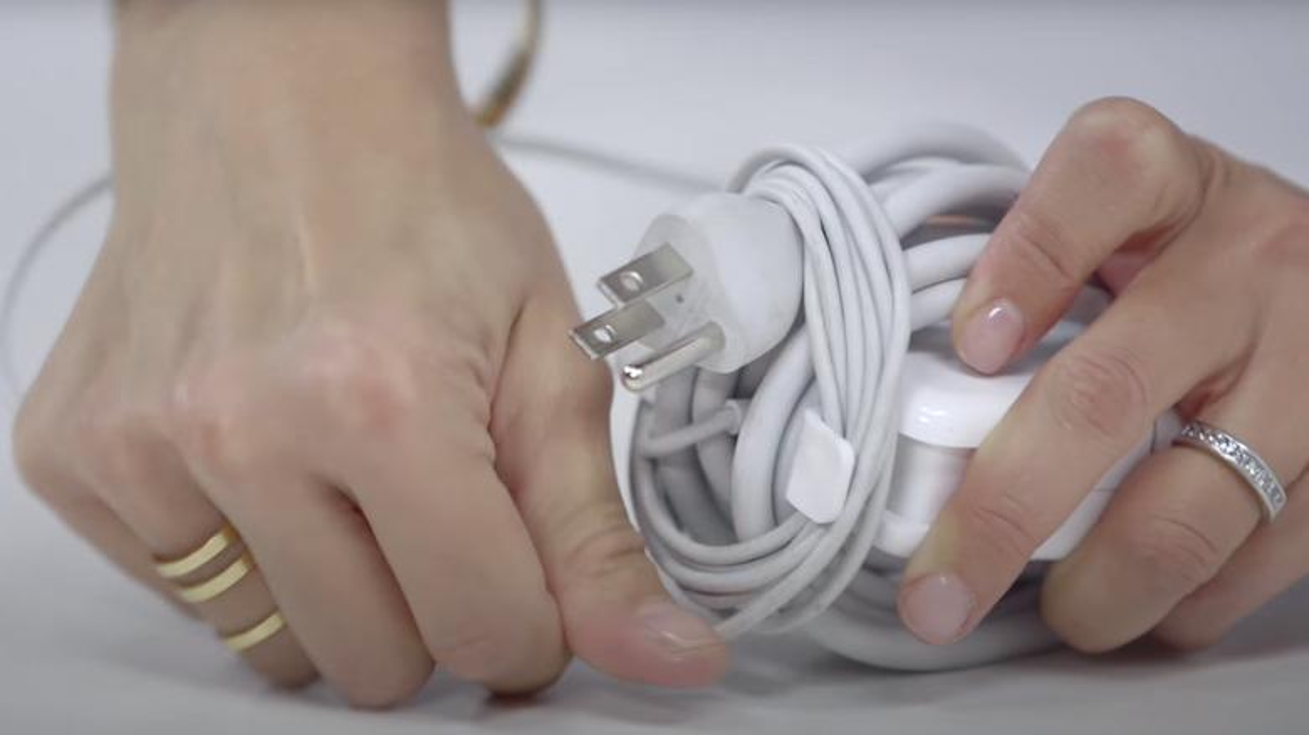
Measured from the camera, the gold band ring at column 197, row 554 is 34.2 centimeters away.
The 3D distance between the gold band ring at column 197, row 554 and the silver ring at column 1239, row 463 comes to 16.4 centimeters.
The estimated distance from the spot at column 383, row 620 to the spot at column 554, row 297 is 6.1 centimeters.
